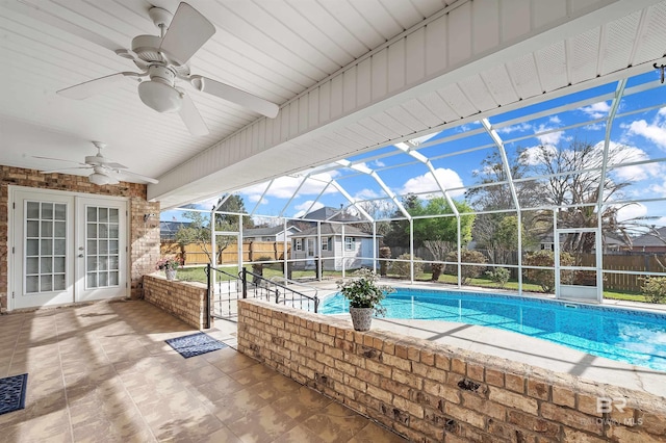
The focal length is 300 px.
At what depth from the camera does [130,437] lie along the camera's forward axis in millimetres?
2100

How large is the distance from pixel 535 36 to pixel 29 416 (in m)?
4.27

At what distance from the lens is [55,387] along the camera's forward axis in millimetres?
2812

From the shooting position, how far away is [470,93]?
215cm

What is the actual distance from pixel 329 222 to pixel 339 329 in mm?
9261

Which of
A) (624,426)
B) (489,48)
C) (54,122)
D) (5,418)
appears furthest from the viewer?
(54,122)

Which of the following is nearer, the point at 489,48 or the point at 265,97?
the point at 489,48

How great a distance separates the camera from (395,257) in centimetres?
1177

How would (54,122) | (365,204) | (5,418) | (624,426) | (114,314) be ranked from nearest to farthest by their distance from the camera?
(624,426), (5,418), (54,122), (114,314), (365,204)

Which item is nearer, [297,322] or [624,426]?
[624,426]

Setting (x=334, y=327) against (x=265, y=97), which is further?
(x=265, y=97)

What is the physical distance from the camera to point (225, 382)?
2861mm

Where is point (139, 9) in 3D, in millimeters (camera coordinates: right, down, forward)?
(-1166, -1279, 1816)

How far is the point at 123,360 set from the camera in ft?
11.1

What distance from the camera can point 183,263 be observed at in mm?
9195

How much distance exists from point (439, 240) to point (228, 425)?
10064 mm

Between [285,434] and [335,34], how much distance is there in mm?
2771

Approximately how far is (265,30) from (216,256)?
25.8ft

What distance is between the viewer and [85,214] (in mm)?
6281

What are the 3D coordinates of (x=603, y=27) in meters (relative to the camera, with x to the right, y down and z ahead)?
(1.33, -0.96, 1.48)

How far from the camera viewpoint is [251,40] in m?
2.09

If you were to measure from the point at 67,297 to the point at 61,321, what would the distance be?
1358 millimetres

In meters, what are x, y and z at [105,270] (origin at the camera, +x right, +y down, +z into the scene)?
(-4.90, 1.07, 6.48)
